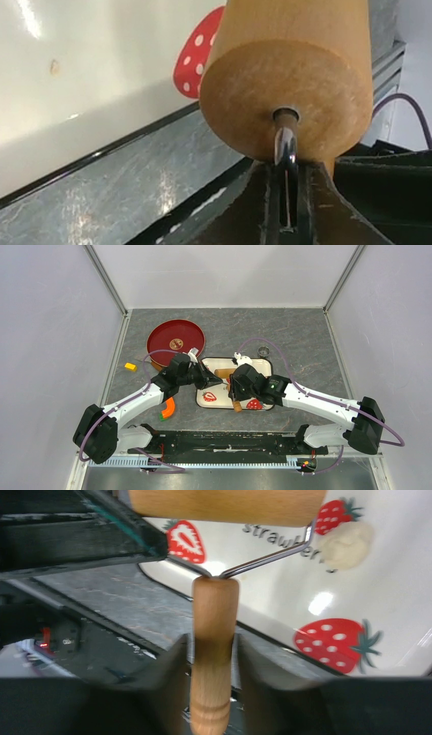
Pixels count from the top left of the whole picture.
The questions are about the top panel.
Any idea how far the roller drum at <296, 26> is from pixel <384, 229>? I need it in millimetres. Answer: 101
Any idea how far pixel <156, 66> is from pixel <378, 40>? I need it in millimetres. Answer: 422
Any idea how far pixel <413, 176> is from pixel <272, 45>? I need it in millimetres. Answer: 110
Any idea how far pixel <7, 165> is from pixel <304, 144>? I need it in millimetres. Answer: 169
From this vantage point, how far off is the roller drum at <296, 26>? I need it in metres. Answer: 0.118
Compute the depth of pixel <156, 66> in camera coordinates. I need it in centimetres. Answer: 30.9
